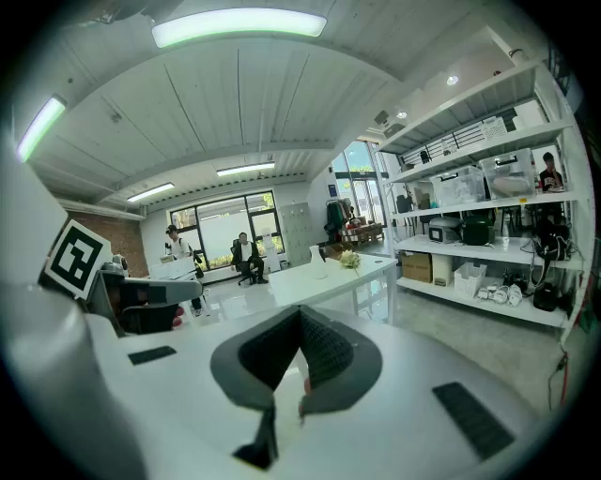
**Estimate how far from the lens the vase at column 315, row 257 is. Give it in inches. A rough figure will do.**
The estimated depth of the vase at column 315, row 257 from the camera is 33 inches.

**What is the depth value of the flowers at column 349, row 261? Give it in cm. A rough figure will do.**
From where the picture was taken, the flowers at column 349, row 261 is about 88 centimetres away.

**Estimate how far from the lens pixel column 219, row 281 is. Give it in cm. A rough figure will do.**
The distance between the lens and pixel column 219, row 281 is 381 centimetres.

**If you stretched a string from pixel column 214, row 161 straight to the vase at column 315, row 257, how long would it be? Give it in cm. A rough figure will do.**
The distance of pixel column 214, row 161 from the vase at column 315, row 257 is about 263 centimetres.

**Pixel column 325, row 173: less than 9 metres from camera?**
Yes.

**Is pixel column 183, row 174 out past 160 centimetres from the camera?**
Yes.

